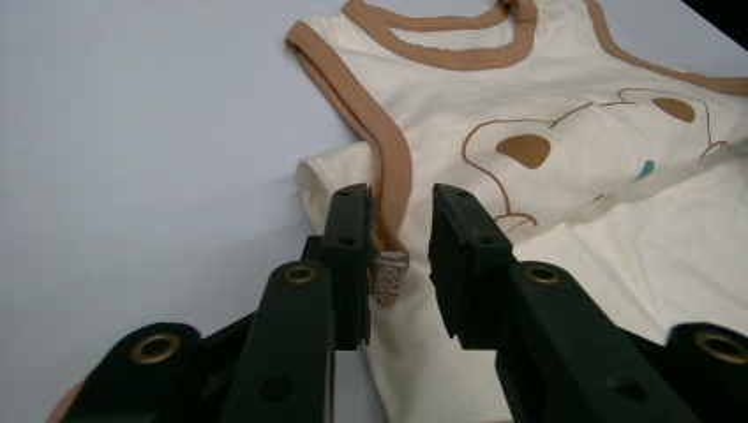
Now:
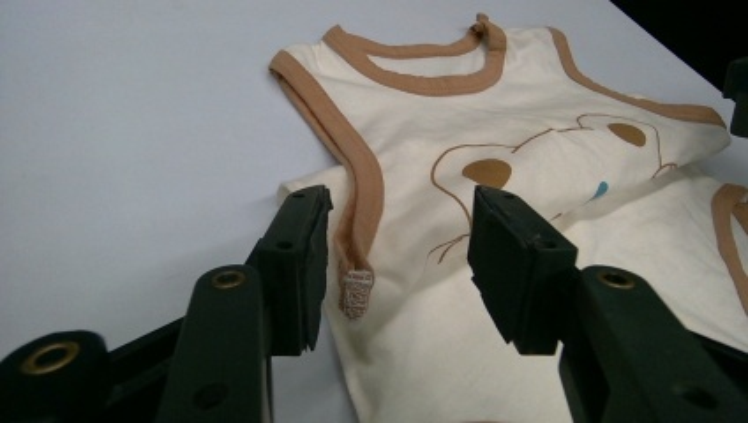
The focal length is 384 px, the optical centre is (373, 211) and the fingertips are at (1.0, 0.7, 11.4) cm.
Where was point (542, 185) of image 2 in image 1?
[584, 163]
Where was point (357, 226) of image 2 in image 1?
[385, 205]
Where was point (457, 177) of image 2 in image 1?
[491, 153]
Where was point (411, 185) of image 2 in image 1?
[442, 162]
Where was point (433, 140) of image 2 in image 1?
[462, 115]
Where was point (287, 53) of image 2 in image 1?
[305, 24]
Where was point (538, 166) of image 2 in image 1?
[579, 142]
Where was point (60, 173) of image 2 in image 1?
[67, 155]
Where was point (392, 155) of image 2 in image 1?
[419, 131]
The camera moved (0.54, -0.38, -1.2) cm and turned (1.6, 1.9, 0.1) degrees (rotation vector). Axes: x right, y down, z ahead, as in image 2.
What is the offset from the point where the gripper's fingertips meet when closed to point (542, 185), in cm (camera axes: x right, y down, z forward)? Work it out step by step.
Same point in image 1: (584, 163)
Lens distortion: small
Without the rotation = (584, 163) rotated by (-1.6, -1.9, -0.1) degrees = (567, 174)
Shift in x = 567 - 542 = 25 px
Pixels from centre = 567 - 373 = 194 px
Depth = (focal length * move right - pixels from centre * move ahead) / shift = (384 * 0.54 - 194 * (-1.2)) / 25 = (207.36 - (-232.8)) / 25 = 440.16 / 25 = 17.6 cm
Right of the camera = (x - centre x) * depth / focal length = (542 - 373) * 17.6 / 384 = 7.7 cm
Down from the camera = (y - centre y) * depth / focal length = (185 - 211) * 17.6 / 384 = -1.2 cm
Offset = (right, down, depth) - fingertips = (7.7, -1.2, 17.6) - (1.0, 0.7, 11.4) = (6.7, -1.9, 6.2) cm
Between the fingers? no
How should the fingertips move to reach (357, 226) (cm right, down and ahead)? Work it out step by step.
Same point in image 1: (385, 205)
Lens distortion: small
Without the rotation = (385, 205) rotated by (-1.6, -1.9, -0.1) degrees = (372, 216)
Shift in x = 372 - 357 = 15 px
Pixels from centre = 372 - 373 = -1 px
Depth = (focal length * move right - pixels from centre * move ahead) / shift = (384 * 0.54 - (-1) * (-1.2)) / 15 = (207.36 - 1.2) / 15 = 206.16 / 15 = 13.7 cm
Right of the camera = (x - centre x) * depth / focal length = (357 - 373) * 13.7 / 384 = -0.6 cm
Down from the camera = (y - centre y) * depth / focal length = (226 - 211) * 13.7 / 384 = 0.5 cm
Offset = (right, down, depth) - fingertips = (-0.6, 0.5, 13.7) - (1.0, 0.7, 11.4) = (-1.6, -0.2, 2.3) cm
Between the fingers? no
